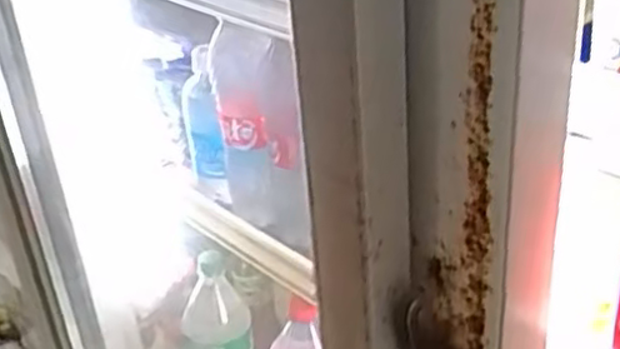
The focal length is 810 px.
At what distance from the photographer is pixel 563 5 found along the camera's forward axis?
1.389ft

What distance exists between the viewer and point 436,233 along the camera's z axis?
0.46m

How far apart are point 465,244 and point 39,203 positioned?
1.944ft

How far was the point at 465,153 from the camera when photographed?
418 mm

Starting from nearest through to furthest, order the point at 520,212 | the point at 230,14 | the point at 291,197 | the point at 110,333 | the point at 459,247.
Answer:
the point at 459,247, the point at 520,212, the point at 230,14, the point at 291,197, the point at 110,333

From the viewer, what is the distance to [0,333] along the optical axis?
3.889 feet

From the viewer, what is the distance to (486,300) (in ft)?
1.47

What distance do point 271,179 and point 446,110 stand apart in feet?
1.28

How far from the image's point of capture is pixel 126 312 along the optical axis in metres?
1.05

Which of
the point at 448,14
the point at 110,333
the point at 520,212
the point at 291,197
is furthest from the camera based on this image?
the point at 110,333

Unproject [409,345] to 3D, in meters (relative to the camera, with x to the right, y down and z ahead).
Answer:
(0.060, 0.103, 0.487)

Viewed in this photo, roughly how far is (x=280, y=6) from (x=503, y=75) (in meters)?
0.27

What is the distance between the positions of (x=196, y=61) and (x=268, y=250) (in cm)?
20.0

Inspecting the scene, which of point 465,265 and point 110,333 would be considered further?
point 110,333

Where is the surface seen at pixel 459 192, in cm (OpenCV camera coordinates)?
(8.0, 0.9, 43.3)

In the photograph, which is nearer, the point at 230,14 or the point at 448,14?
the point at 448,14

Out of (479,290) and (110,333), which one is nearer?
(479,290)

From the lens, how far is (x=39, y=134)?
0.85 meters

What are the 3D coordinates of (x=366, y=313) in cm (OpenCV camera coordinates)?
(3.3, 8.1, 47.4)

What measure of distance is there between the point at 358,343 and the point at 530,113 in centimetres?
17.2

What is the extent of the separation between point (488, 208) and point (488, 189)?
0.033 feet

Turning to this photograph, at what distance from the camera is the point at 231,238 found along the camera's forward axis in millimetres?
810

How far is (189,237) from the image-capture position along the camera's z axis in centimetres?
101.6
